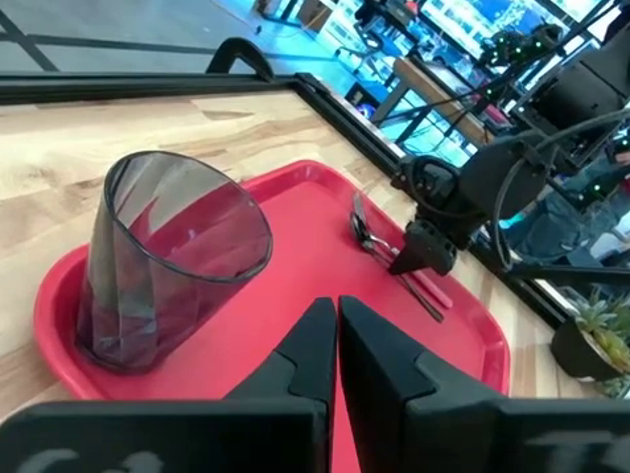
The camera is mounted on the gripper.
checking depth order, pixel [274, 101] or pixel [36, 112] nearer the camera?

pixel [36, 112]

I want the one farther from the camera, pixel [222, 78] or pixel [373, 420].

pixel [222, 78]

ok so pixel [8, 222] and pixel [136, 74], which one is further away from the camera in this shot

pixel [136, 74]

What's the camera depth reading for pixel [255, 74]? I need it in cm.

69.9 centimeters

